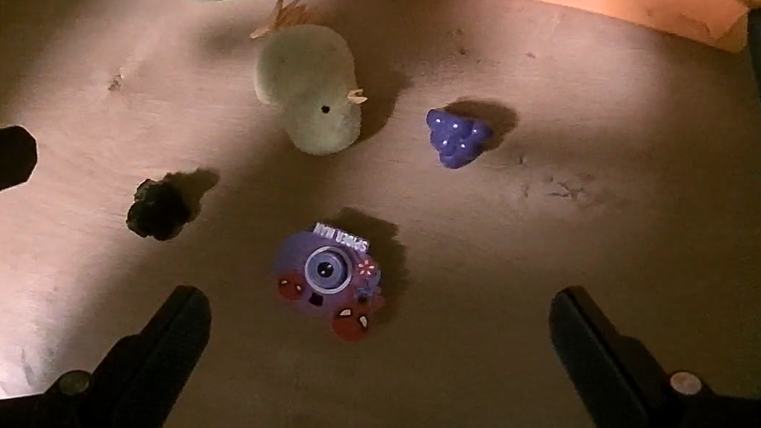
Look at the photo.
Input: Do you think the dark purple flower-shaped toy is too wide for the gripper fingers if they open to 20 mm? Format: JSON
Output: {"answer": true}
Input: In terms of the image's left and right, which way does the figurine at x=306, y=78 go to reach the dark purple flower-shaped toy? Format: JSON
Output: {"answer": "right"}
